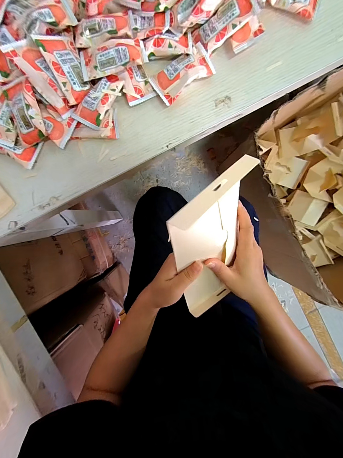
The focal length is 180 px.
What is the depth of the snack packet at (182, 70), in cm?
21.7
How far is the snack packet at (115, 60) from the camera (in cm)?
19.9
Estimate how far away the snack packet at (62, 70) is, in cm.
19.8
